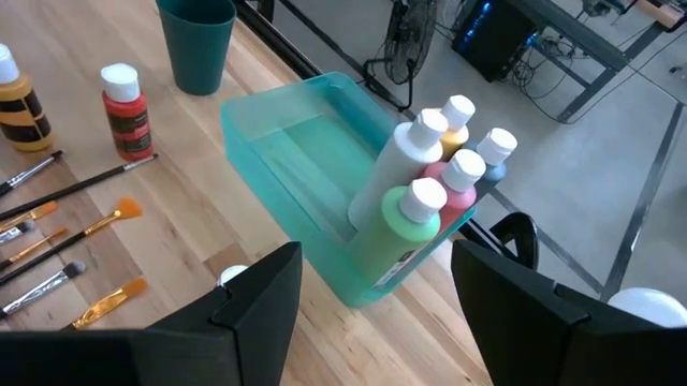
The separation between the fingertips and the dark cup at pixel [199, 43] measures 371 mm.
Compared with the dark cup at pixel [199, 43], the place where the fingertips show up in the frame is lower.
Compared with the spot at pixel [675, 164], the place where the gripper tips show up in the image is lower.
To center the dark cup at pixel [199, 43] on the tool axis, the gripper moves 178 mm to the left and 76 mm up.
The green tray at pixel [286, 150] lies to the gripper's left.
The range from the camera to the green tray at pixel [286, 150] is 440 mm.
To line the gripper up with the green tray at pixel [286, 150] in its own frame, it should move 93 mm to the left and 49 mm down.
